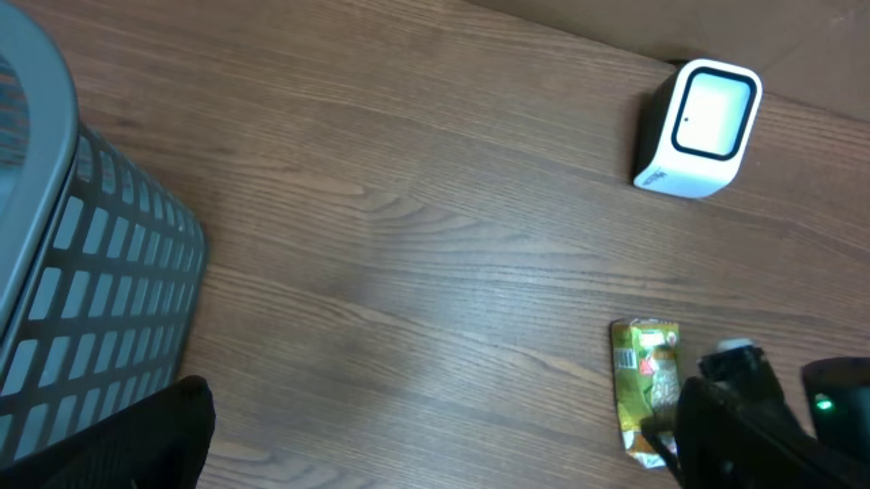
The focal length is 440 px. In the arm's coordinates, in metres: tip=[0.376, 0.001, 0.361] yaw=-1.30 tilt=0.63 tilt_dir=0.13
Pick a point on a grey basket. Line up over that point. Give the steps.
Grey basket: at (103, 250)
Spot straight below the gripper: (397, 338)
Offset right in the picture ≈ -0.175 m
Offset up in the picture ≈ 0.056 m
Picture right, in the arm's axes = (cos(yaw), sin(yaw)) = (cos(-1.30), sin(-1.30)) = (0.267, -0.964)
Picture up, in the arm's axes = (-sin(yaw), cos(yaw)) = (0.964, 0.267)
Move = offset right × picture right + offset up × picture up = -0.175 × (0.267, -0.964) + 0.056 × (0.964, 0.267) = (0.007, 0.184) m
Target = tip + move = (0.376, 0.001) + (0.007, 0.184) = (0.383, 0.185) m
Distance to move = √(0.007² + 0.184²) = 0.184 m
Lined up before the move (within 0.02 m)? 0.184 ≥ 0.02, so no
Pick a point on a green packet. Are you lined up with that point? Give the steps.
Green packet: at (645, 337)
Spot straight below the gripper: (397, 338)
Offset right in the picture ≈ 0.247 m
Offset up in the picture ≈ 0.004 m
Picture right, in the arm's axes = (cos(yaw), sin(yaw)) = (cos(-1.30), sin(-1.30)) = (0.267, -0.964)
Picture up, in the arm's axes = (-sin(yaw), cos(yaw)) = (0.964, 0.267)
Move = offset right × picture right + offset up × picture up = 0.247 × (0.267, -0.964) + 0.004 × (0.964, 0.267) = (0.070, -0.237) m
Target = tip + move = (0.376, 0.001) + (0.070, -0.237) = (0.446, -0.236) m
Distance to move = √(0.070² + (-0.237)²) = 0.247 m
Lined up (within 0.02 m)? 0.247 ≥ 0.02, so no
